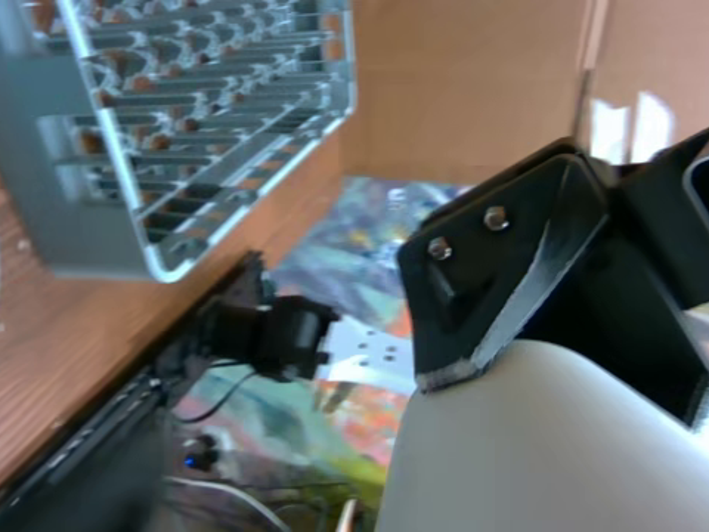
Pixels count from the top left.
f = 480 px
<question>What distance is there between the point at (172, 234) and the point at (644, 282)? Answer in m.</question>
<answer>0.355 m</answer>
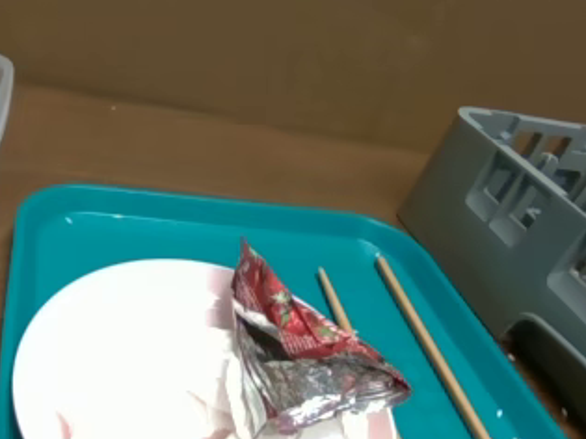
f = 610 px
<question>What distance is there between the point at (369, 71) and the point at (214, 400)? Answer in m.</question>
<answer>0.435 m</answer>
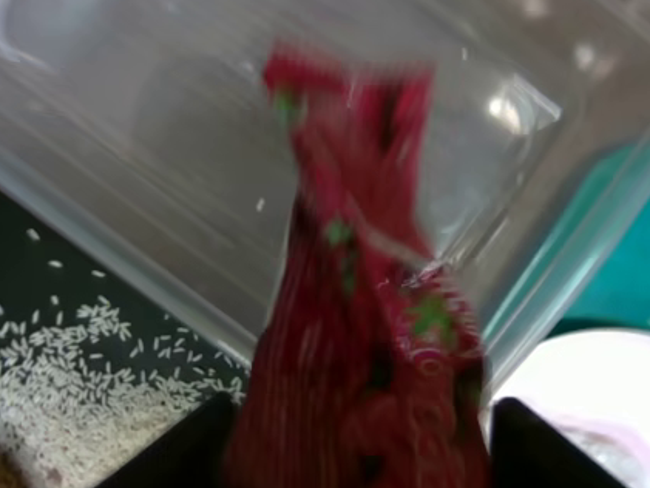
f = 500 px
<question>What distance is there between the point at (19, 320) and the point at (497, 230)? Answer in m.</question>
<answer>0.263 m</answer>
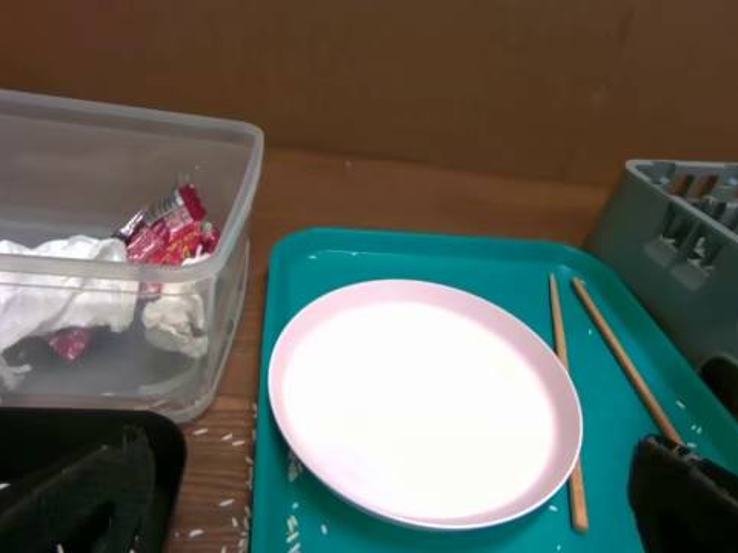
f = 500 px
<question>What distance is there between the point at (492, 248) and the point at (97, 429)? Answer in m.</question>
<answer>0.339 m</answer>
